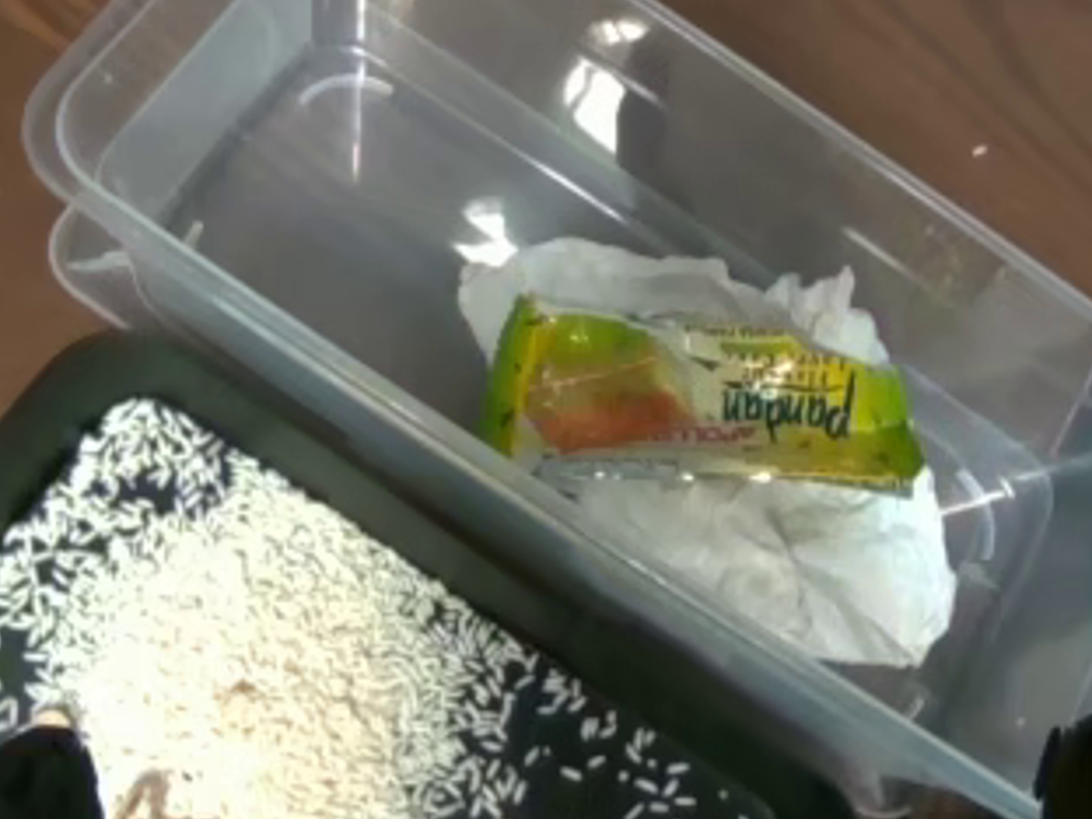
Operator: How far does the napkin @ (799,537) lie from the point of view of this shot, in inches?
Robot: 14.0 in
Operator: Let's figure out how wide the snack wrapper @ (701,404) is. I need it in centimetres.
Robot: 4.8 cm
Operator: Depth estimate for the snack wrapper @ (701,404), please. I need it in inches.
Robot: 13.7 in
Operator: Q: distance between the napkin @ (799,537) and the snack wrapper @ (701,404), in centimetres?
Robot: 5.3 cm
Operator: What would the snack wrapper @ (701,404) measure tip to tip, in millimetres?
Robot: 131 mm
